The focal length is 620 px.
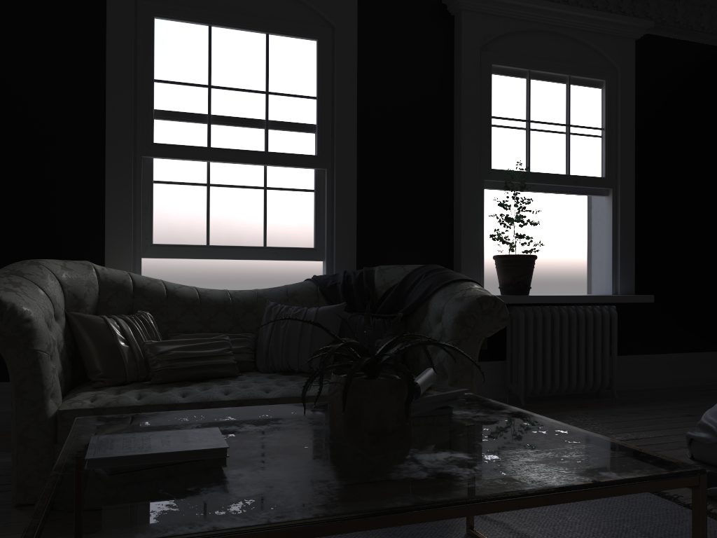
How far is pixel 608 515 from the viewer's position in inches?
105

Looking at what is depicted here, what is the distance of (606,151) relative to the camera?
227 inches

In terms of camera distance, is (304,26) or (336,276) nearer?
(336,276)

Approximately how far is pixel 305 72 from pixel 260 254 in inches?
57.5

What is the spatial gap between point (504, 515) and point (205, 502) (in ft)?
5.96

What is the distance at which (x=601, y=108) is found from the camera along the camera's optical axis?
5.78m

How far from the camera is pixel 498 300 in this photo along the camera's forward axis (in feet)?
11.6

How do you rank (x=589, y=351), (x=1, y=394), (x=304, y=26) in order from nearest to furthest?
(x=1, y=394)
(x=304, y=26)
(x=589, y=351)

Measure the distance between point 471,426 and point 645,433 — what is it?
2853mm

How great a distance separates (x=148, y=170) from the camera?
14.6 feet

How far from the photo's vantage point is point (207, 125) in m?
4.58

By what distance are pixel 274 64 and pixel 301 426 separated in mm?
3585

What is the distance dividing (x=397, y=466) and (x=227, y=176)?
360 cm

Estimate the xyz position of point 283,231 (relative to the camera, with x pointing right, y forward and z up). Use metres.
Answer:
(-0.58, 4.82, 0.39)

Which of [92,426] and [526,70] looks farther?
[526,70]

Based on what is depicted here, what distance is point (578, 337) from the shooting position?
536 centimetres

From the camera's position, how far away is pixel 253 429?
183 cm

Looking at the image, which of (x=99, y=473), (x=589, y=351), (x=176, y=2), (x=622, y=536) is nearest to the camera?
(x=99, y=473)

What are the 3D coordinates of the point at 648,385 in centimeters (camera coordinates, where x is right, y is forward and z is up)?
(281, 600, -101)

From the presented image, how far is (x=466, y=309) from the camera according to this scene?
351 centimetres

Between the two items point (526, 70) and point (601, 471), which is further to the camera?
point (526, 70)

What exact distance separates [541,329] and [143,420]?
3.92 m

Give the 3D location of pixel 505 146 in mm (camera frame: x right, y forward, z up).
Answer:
(1282, 5426, 1182)
